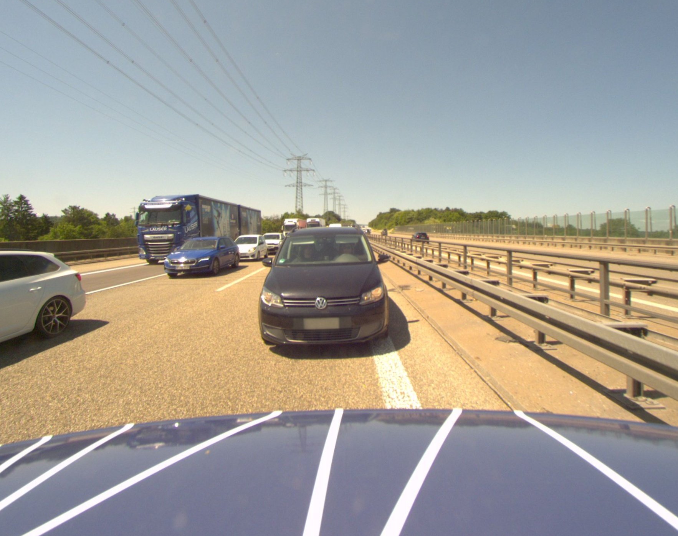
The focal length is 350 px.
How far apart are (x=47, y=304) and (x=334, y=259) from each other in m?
4.77

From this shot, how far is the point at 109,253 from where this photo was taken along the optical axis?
23470 millimetres

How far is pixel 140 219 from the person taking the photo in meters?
18.4

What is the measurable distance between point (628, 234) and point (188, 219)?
3400 centimetres

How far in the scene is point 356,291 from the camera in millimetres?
4442

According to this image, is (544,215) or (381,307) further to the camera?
(544,215)

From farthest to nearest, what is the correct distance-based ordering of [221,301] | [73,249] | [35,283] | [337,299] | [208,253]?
[73,249] → [208,253] → [221,301] → [35,283] → [337,299]

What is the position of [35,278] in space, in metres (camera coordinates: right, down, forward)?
(-4.66, 0.14, 5.39)

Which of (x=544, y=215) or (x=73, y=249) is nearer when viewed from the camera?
(x=73, y=249)

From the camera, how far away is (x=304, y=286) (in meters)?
4.69

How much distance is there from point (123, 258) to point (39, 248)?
5569mm

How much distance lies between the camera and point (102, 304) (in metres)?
8.90

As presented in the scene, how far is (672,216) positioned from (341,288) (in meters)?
31.7

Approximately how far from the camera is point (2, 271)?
489 centimetres

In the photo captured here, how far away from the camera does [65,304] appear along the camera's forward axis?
5.82 m

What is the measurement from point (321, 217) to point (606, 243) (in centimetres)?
4208

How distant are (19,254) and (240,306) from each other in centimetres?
1754

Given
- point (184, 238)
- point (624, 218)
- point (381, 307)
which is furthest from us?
point (624, 218)

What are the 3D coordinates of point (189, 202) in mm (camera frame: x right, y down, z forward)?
(-8500, -3766, 19574)

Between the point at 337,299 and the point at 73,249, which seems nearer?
the point at 337,299

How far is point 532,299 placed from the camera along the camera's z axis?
785 centimetres

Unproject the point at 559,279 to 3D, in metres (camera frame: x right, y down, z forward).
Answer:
(4.46, 0.22, 7.16)

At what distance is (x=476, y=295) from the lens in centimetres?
510
